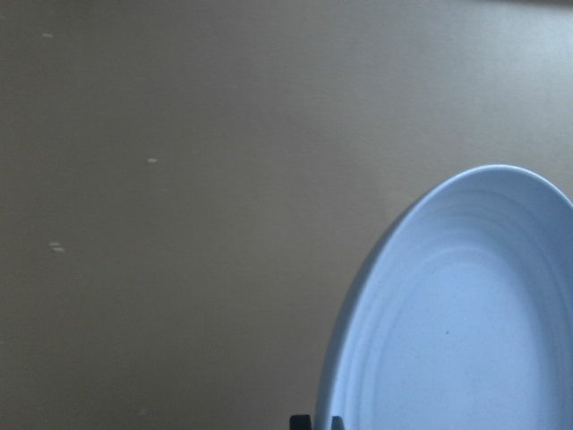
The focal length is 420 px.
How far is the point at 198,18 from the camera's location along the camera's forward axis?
249 millimetres

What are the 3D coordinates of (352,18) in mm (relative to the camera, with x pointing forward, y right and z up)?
(295, 46, 141)

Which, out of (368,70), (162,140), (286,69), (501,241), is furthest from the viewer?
(368,70)

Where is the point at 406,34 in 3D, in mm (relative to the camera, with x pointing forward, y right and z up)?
(317, 91, 139)

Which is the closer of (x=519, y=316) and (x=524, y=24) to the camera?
(x=519, y=316)

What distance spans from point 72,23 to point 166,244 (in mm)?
129

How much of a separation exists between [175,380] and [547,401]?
0.711 ft

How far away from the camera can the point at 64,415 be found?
226 mm

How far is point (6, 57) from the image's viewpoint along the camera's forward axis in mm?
209

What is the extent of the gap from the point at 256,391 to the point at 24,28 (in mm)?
249

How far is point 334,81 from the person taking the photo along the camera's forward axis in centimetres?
29.1

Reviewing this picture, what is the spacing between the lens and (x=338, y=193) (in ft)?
0.973

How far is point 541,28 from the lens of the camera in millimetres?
384

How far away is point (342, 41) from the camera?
0.293 m

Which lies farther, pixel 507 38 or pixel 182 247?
pixel 507 38

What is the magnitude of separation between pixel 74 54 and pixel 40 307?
13.6 centimetres

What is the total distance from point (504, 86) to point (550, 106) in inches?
2.59

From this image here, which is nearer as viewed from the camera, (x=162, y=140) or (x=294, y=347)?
(x=162, y=140)

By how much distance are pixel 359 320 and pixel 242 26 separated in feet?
0.639

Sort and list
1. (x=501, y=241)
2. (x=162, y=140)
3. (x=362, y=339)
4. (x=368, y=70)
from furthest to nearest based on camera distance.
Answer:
(x=368, y=70), (x=162, y=140), (x=501, y=241), (x=362, y=339)

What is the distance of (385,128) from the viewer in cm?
31.2

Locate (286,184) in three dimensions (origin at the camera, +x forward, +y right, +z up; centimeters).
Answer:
(27.9, -0.1, 2.2)

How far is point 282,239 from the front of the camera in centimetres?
27.9
